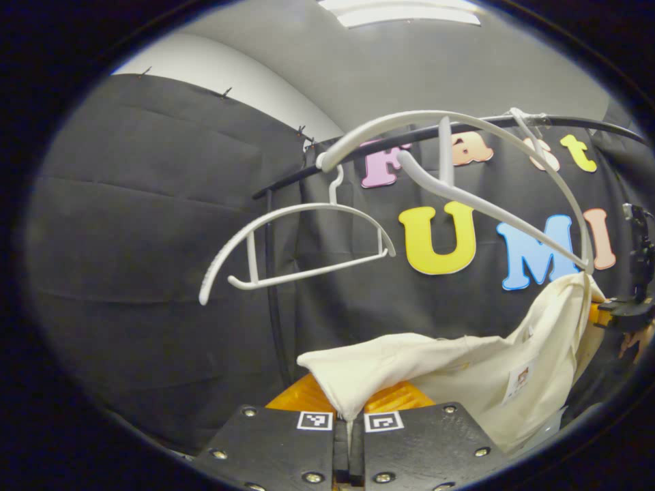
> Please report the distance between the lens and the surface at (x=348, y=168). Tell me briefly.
Its depth is about 44.3 inches.
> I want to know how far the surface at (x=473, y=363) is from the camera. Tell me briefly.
Depth: 4.4 inches.
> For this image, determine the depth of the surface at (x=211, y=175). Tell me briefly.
It's about 30.1 inches away.
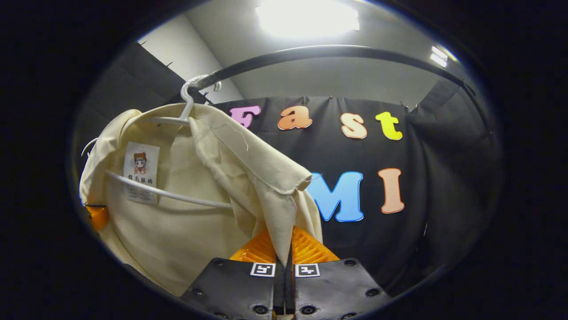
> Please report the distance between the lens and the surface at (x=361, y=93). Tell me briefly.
Its depth is about 76.5 inches.
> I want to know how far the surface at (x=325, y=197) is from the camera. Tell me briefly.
Depth: 26.4 inches.
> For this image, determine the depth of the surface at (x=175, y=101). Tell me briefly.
It's about 30.9 inches away.
